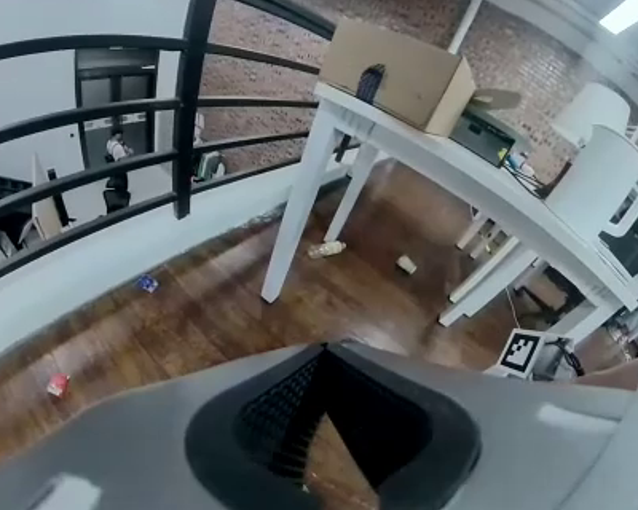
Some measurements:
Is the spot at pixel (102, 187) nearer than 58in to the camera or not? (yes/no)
no

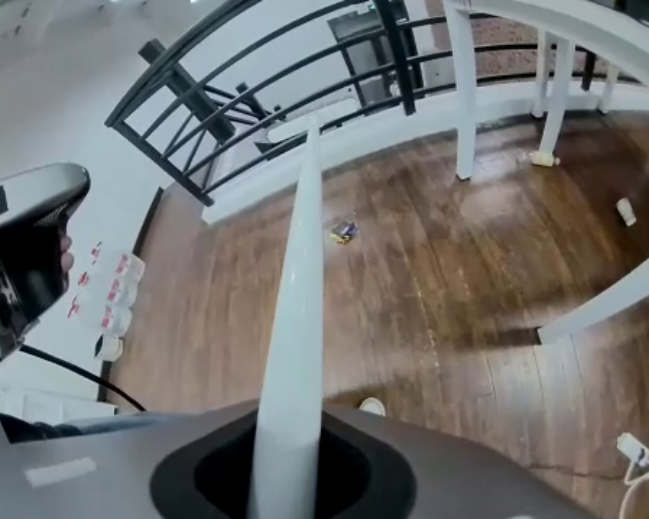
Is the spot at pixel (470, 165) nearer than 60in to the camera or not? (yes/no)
yes

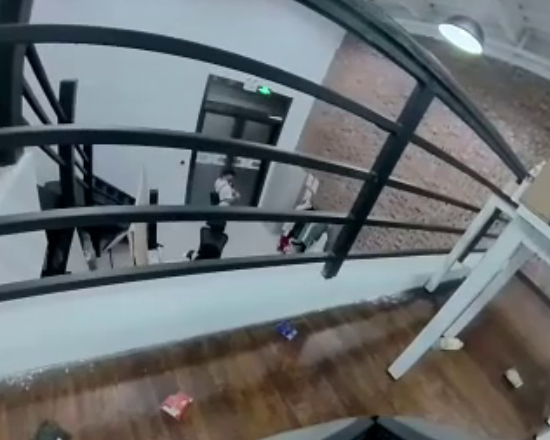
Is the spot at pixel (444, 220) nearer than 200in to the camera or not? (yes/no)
yes

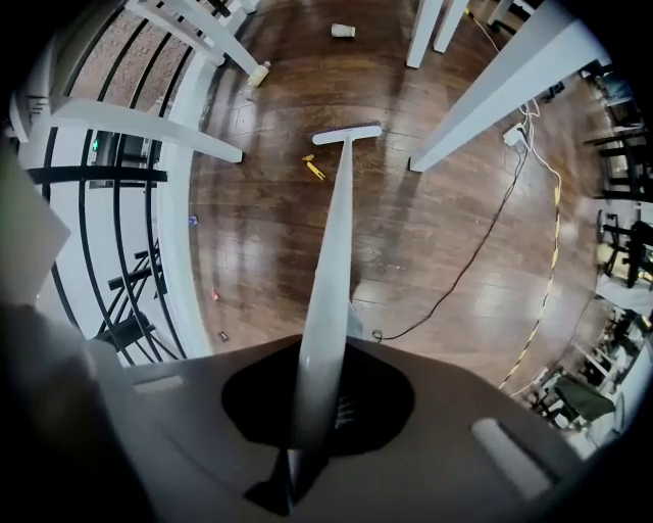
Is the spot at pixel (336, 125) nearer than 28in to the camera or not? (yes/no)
yes

